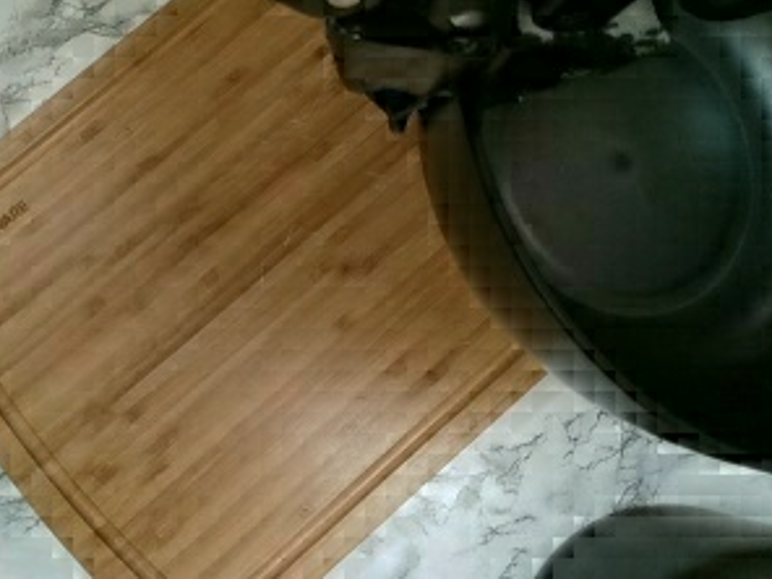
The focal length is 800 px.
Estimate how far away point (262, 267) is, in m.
0.435
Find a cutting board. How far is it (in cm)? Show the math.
Location: (202, 306)
Edge pixels: (46, 105), (382, 521)
Apparent span = √((382 − 46)² + (521 − 105)²) = 535 px
True span ≈ 29.6 cm
Distance = focal length × true span / apparent span = 800 × 29.6 / 535 = 44.3 cm
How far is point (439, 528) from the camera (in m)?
0.415
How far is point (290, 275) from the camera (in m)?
0.433
